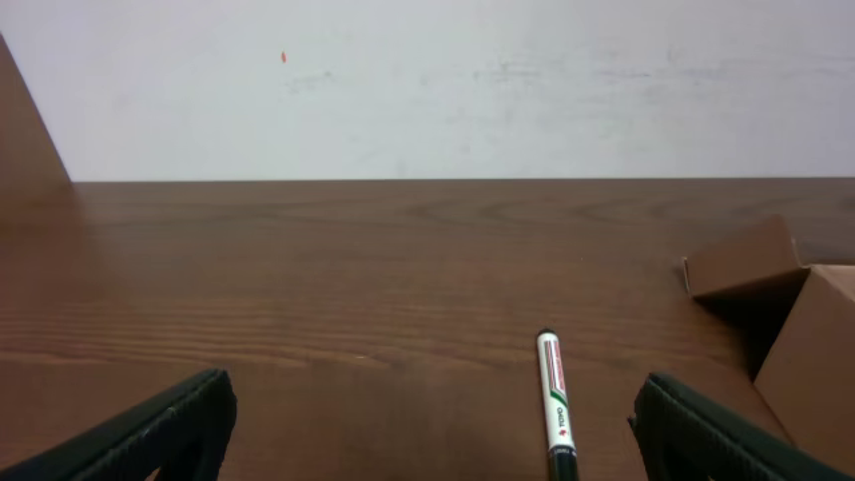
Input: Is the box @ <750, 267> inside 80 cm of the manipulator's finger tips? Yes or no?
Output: Yes.
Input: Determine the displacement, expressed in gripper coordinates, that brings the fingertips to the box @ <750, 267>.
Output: 22.6 cm to the right; 7.8 cm down; 19.5 cm forward.
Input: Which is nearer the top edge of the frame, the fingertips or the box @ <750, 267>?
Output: The box @ <750, 267>.
